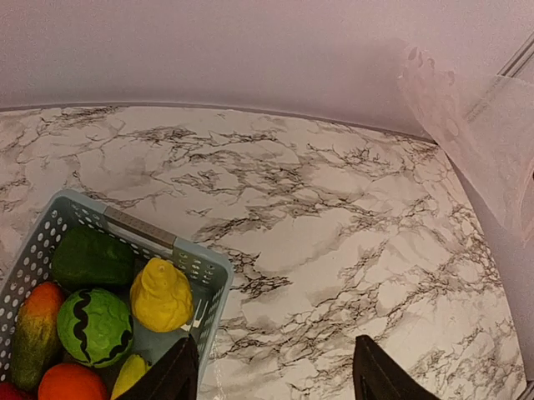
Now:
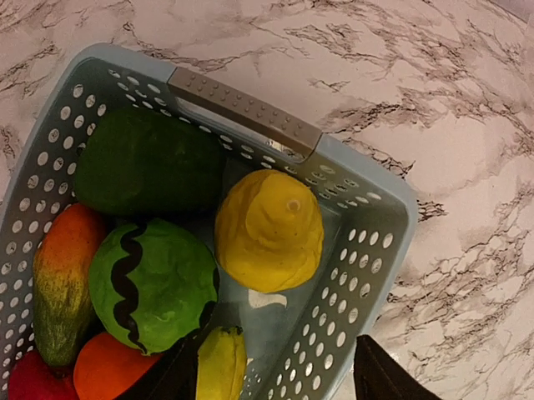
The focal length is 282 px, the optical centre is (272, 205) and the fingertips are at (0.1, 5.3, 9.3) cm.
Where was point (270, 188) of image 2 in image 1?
[151, 263]
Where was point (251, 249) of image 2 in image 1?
[146, 297]
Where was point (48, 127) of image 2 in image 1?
[38, 231]
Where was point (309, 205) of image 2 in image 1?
[171, 269]
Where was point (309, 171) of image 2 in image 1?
[177, 259]
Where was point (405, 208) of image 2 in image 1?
[225, 269]
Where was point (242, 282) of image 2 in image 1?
[145, 323]
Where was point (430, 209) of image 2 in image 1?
[277, 281]
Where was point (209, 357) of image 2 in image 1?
[128, 368]
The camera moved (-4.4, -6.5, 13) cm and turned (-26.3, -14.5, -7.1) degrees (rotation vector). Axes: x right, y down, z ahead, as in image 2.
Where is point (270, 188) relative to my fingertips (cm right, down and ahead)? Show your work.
In image 1: (151, 263)
Lens distortion: too large to triangulate
Depth by eye ≈ 12.2 cm
Right of the camera = (x - centre x) · depth / focal length = (270 - 272) · 12.2 / 282 = -0.1 cm
Down from the camera = (y - centre y) · depth / focal length = (188 - 205) · 12.2 / 282 = -0.7 cm
Offset = (right, down, depth) - fingertips = (-0.1, -0.7, 12.2) - (0.1, 5.3, 9.3) = (-0.2, -6.0, 2.9) cm
Is that point where the fingertips would close? no
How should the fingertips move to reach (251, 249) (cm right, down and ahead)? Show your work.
In image 1: (146, 297)
Lens distortion: too large to triangulate
Depth by eye ≈ 14.0 cm
Right of the camera = (x - centre x) · depth / focal length = (251 - 272) · 14.0 / 282 = -1.0 cm
Down from the camera = (y - centre y) · depth / focal length = (249 - 205) · 14.0 / 282 = 2.2 cm
Offset = (right, down, depth) - fingertips = (-1.0, 2.2, 14.0) - (0.1, 5.3, 9.3) = (-1.1, -3.1, 4.7) cm
Is that point where the fingertips would close? no
